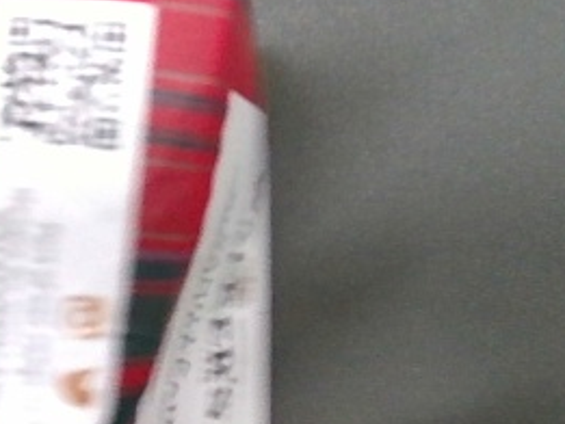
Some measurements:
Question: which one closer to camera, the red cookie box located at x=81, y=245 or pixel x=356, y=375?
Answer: The red cookie box located at x=81, y=245 is in front.

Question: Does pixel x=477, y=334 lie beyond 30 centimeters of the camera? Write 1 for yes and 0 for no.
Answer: 0

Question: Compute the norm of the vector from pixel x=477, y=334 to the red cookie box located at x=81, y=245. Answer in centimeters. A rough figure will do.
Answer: Just about 13 centimeters.

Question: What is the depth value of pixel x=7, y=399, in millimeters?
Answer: 98 millimeters.

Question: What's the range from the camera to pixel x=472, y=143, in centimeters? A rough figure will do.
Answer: I'd say 21 centimeters.

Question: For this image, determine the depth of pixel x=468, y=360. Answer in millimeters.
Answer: I'd say 206 millimeters.

